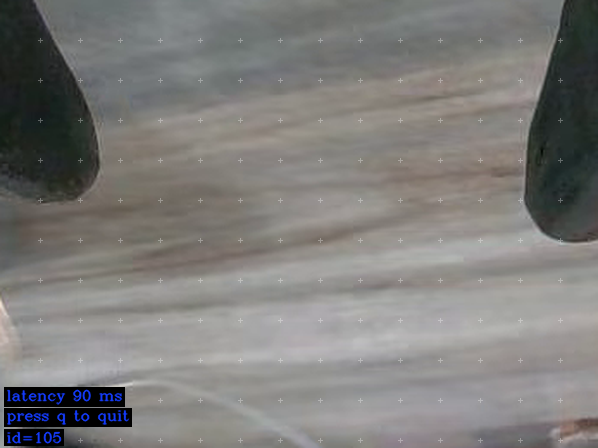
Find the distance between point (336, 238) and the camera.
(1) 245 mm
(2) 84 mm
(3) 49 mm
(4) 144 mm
1
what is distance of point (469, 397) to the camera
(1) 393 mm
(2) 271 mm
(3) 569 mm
1
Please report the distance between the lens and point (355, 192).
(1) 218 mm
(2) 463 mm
1
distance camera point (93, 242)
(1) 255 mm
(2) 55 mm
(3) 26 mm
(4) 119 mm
1
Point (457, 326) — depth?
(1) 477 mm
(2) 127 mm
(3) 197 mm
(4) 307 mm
4
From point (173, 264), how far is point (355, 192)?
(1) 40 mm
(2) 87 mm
2
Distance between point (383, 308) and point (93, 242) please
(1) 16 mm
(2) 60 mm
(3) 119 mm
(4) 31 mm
3
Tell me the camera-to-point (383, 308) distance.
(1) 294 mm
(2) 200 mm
1
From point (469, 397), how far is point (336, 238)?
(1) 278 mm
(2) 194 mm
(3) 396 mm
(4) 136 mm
2
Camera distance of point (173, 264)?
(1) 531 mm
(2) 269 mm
2
